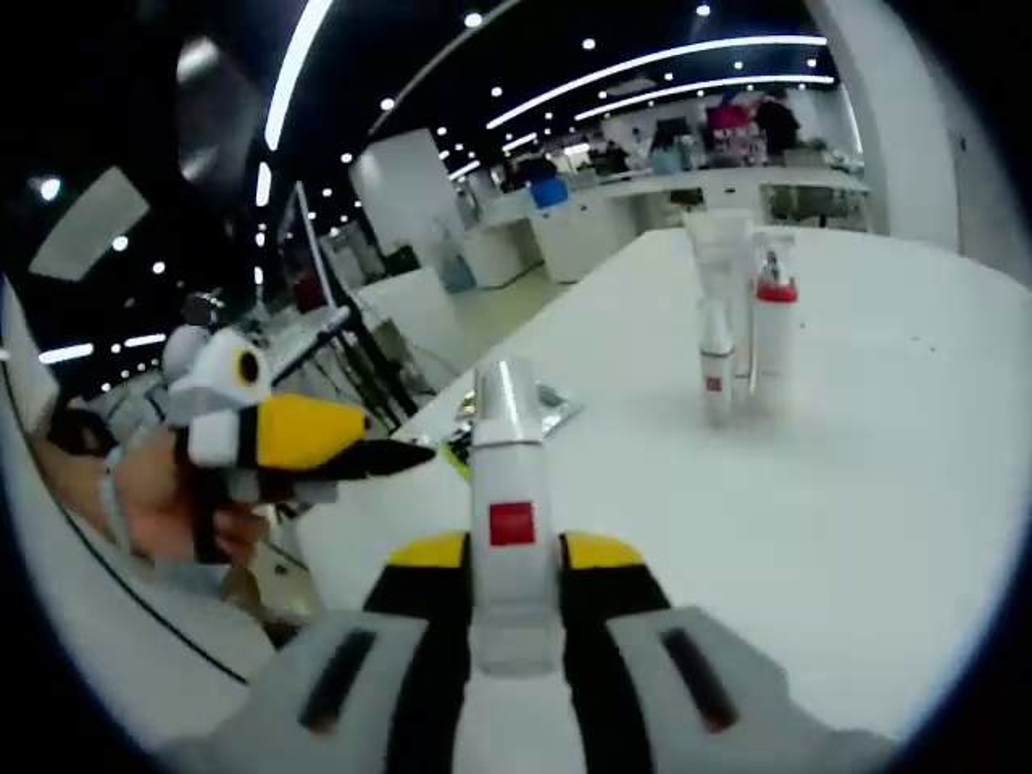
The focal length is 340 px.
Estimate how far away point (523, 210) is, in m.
2.983
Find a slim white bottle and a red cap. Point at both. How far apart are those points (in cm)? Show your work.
Slim white bottle: pixel (513, 516), depth ≈ 9.8 cm
Red cap: pixel (774, 294), depth ≈ 19.8 cm
Offset in the image plane ≈ 22.6 cm
Depth offset = 19.8 − 9.8 = 10.0 cm
Distance = √(offset in the image plane² + depth offset²) = √(22.6² + 10.0²) = 24.7 cm
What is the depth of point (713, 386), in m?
0.256
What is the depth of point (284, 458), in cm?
10.0
